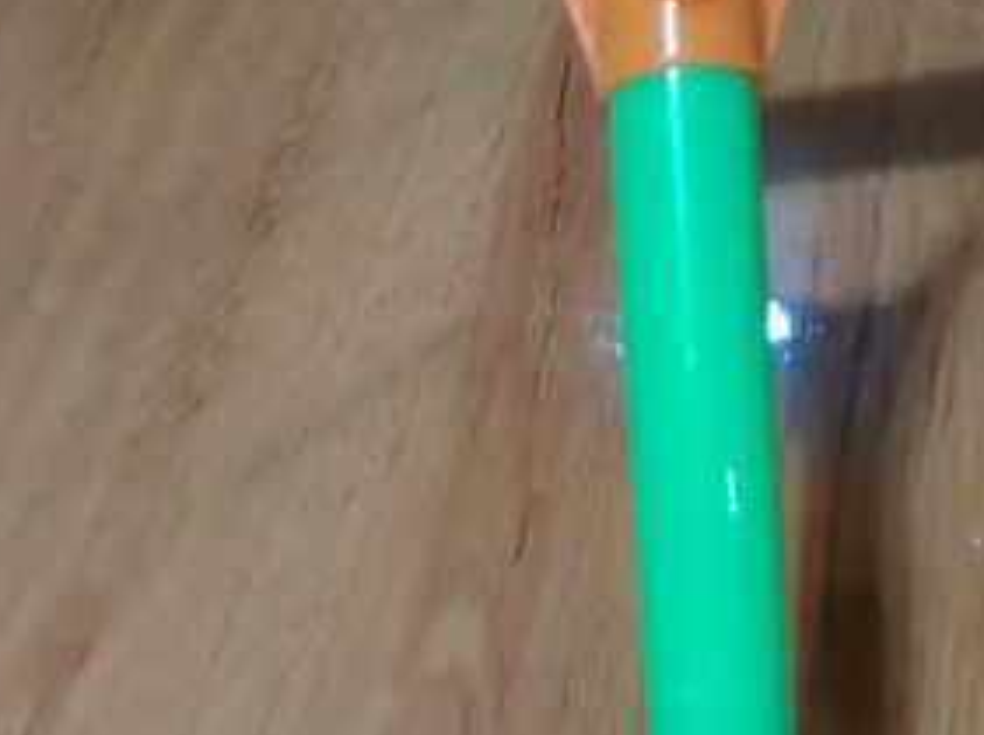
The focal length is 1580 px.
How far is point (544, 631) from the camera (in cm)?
30.8
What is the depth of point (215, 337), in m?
0.354
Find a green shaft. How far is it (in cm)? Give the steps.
Position in the image: (684, 113)
Edge pixels: (637, 505), (780, 497)
Apparent size = √((780 - 637)² + (505 - 497)²) = 143 px
Real size ≈ 1.5 cm
Depth = focal length × real size / apparent size = 1580 × 1.5 / 143 = 16.6 cm
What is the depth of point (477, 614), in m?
0.312
